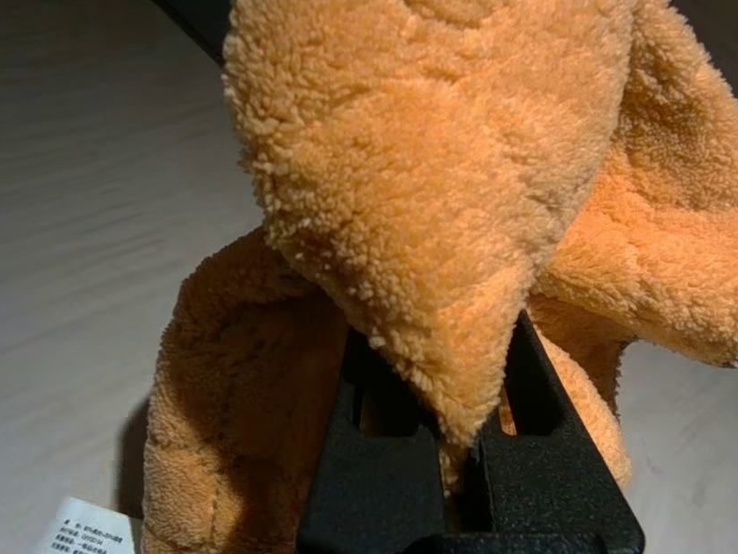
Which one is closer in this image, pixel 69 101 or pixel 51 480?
pixel 51 480

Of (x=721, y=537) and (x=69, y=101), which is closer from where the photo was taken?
(x=721, y=537)

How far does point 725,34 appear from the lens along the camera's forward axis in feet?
1.121

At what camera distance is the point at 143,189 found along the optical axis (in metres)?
0.313

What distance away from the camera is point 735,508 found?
0.912ft

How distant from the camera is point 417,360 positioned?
0.263ft

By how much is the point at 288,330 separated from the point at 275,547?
50 millimetres

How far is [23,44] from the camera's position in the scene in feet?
1.191

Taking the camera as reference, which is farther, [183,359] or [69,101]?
[69,101]

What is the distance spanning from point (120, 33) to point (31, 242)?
0.613ft

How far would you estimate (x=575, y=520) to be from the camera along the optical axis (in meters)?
0.069

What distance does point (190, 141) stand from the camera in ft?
1.129

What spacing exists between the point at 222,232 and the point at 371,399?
0.769 ft

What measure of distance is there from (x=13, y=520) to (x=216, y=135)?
0.228 metres

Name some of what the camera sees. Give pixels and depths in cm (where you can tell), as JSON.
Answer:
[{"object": "cloth", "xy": [441, 180]}, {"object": "white label", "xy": [85, 541], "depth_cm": 20.6}]

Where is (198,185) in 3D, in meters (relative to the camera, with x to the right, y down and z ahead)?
(-0.094, -0.051, 0.324)

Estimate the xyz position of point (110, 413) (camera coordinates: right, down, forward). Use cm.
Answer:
(-10.4, 5.5, 23.5)

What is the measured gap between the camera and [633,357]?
1.067 ft
